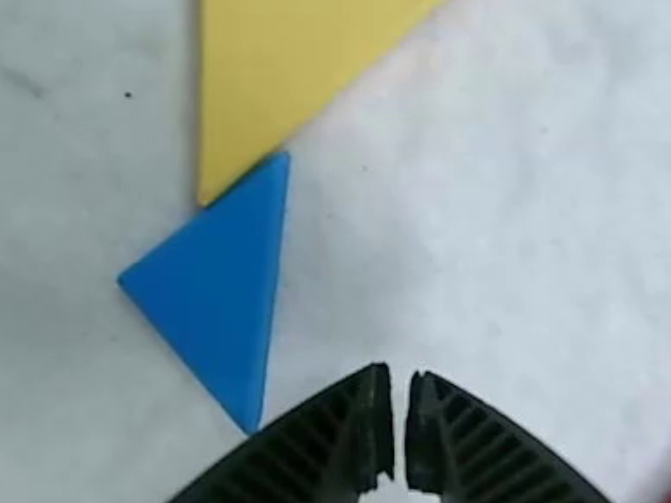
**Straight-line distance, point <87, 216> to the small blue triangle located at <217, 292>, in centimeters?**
2.5 cm

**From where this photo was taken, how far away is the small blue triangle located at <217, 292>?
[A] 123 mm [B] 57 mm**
[A] 123 mm

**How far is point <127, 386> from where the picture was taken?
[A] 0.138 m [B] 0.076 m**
[A] 0.138 m

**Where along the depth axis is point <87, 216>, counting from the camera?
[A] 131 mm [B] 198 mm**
[A] 131 mm

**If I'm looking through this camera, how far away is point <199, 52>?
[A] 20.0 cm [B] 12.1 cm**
[B] 12.1 cm

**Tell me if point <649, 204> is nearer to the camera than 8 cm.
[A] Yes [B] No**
[B] No

